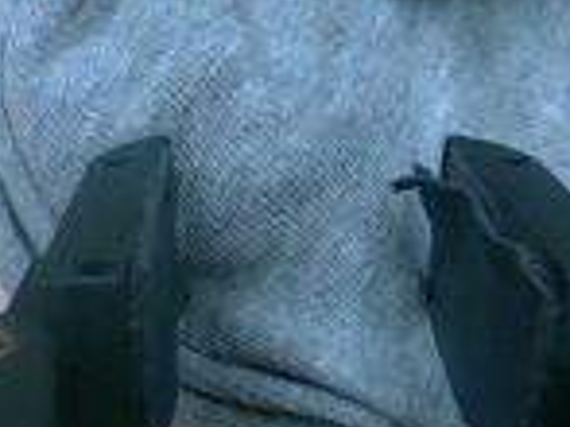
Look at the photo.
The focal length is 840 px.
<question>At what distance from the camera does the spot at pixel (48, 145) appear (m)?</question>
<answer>It's roughly 0.094 m from the lens.</answer>
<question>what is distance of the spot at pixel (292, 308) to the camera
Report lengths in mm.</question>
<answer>92 mm or so.</answer>
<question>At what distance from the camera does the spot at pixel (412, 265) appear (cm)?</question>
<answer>Approximately 9.7 cm.</answer>
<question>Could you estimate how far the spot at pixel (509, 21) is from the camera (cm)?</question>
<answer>Roughly 11.6 cm from the viewpoint.</answer>
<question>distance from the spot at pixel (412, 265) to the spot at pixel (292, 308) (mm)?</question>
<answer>Roughly 15 mm.</answer>
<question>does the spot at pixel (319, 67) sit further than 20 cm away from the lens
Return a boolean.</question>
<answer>False</answer>
